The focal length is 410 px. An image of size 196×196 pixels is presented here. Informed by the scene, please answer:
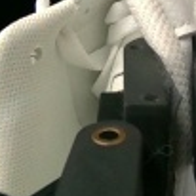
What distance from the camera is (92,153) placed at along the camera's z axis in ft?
0.227

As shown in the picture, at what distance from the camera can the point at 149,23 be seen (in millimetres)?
105

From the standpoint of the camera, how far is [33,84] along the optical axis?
0.380ft

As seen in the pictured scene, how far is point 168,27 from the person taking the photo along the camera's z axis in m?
0.103
